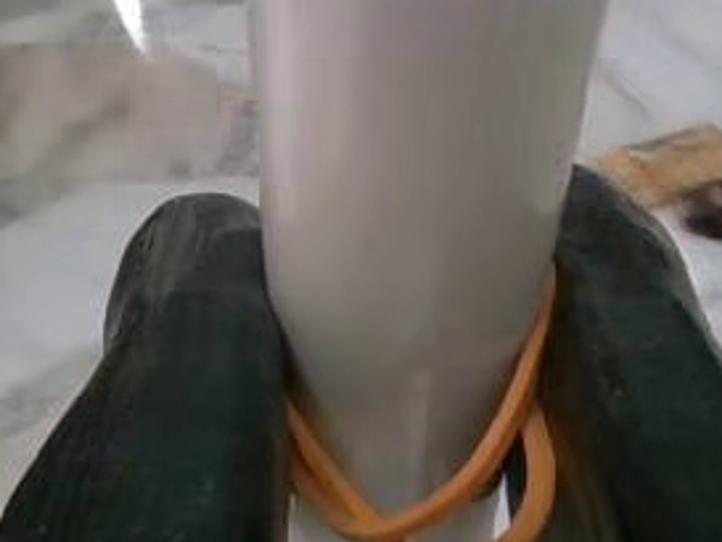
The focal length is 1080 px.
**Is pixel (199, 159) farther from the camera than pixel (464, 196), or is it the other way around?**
Pixel (199, 159), it's more distant.

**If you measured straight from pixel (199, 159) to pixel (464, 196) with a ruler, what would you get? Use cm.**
It comes to 128.3 cm.

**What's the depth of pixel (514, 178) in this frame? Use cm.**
I'd say 6.7 cm.

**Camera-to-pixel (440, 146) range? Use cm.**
Roughly 6.3 cm from the viewpoint.

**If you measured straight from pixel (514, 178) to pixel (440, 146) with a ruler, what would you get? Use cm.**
Roughly 0.6 cm in a straight line.

